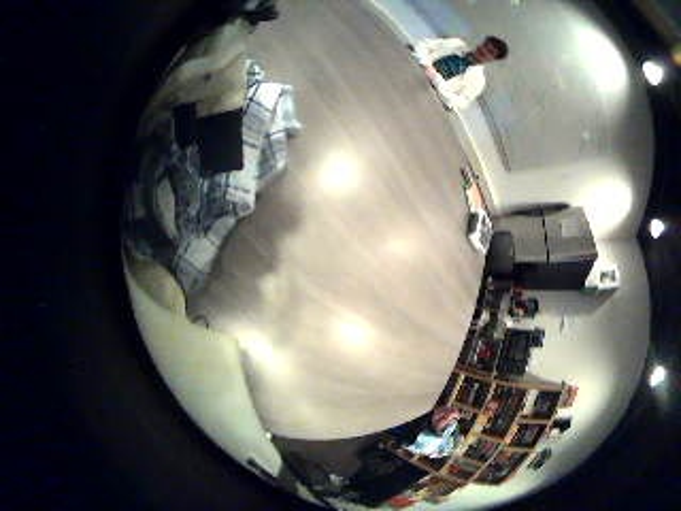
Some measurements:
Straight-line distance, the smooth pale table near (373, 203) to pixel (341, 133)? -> That's roughly 14.7 centimeters.
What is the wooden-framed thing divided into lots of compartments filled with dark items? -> A storage shelf unit
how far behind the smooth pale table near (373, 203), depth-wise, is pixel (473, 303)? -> Roughly 33.2 centimeters.
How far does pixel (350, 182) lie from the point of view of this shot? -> 26.5 centimeters from the camera.
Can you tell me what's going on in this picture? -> A tilted fisheye view shows a room with a broad, pale, shiny surface in the middle, a few people around it, and storage shelves along one side.
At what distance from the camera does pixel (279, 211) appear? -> I'd say 17.9 centimeters.
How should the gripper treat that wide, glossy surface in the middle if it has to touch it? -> Come down slowly and touch it lightly so the smooth finish doesn't get scratched.
